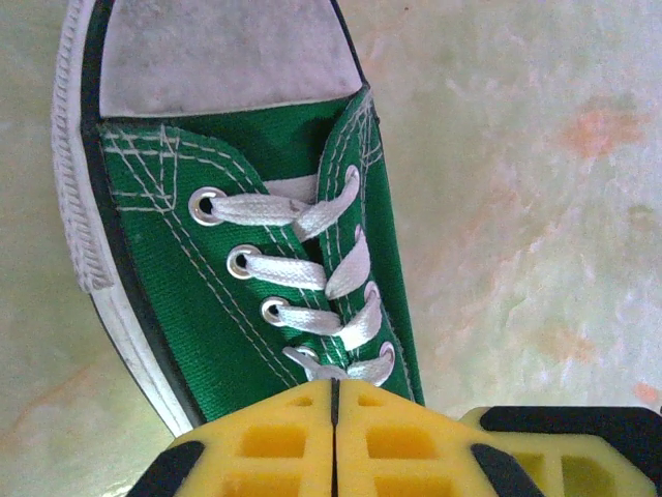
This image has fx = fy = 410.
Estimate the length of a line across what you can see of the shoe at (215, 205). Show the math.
Actual size ~ 8.8 cm
Edge pixels: (66, 230), (386, 178)
Size in the image = sqrt((386 - 66)**2 + (230 - 178)**2) = 324 px
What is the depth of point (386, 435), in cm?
7.1
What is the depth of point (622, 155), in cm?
32.1
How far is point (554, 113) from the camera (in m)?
0.259
